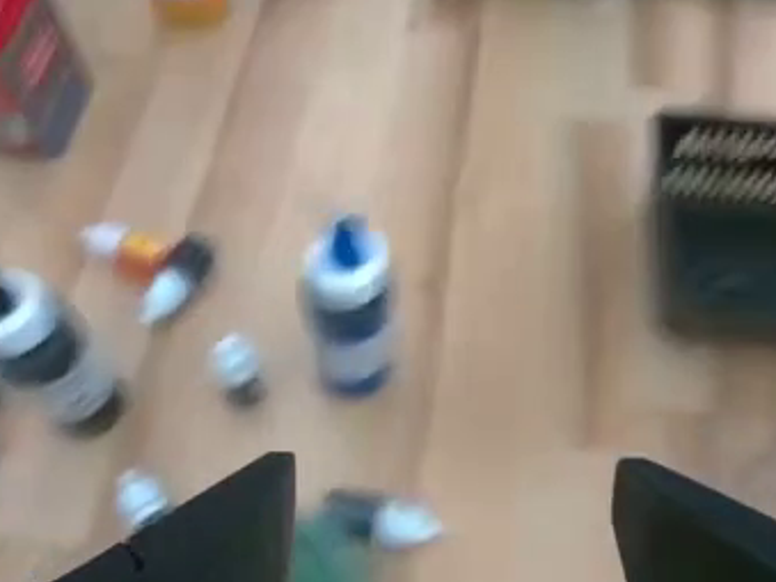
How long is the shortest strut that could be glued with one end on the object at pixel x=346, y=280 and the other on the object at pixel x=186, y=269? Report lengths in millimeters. 78
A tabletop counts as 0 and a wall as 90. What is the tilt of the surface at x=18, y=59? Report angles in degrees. 90
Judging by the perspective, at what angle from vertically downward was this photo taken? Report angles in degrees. 30
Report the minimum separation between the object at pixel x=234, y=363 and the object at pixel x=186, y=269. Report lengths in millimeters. 48
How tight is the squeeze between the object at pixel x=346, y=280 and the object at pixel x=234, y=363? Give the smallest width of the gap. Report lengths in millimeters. 26
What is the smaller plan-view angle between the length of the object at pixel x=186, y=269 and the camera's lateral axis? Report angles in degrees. 60
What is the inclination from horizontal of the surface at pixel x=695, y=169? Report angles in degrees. 77
